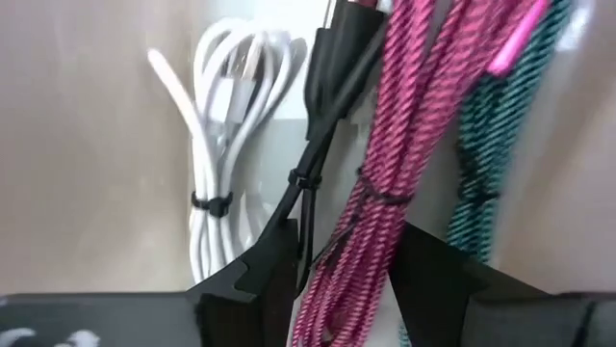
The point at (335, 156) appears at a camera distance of 10.5 cm.
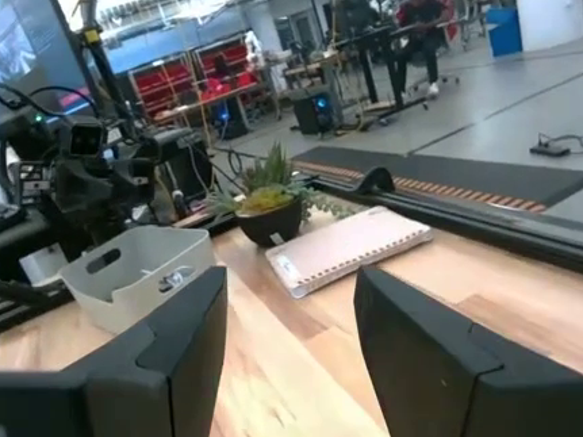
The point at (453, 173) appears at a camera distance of 334.7 cm.
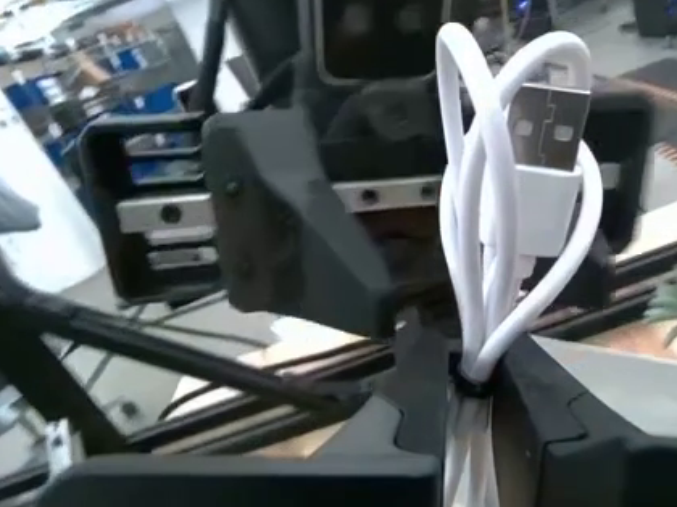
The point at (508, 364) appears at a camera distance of 8.3 cm.
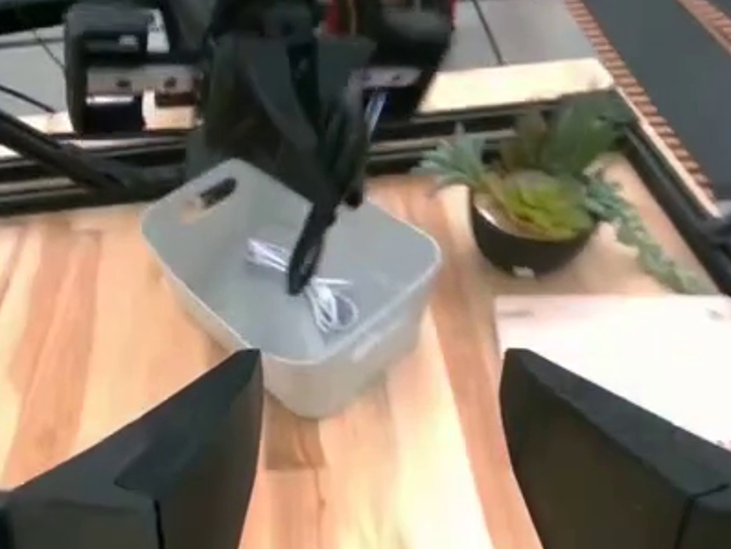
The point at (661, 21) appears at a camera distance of 295.3 cm.
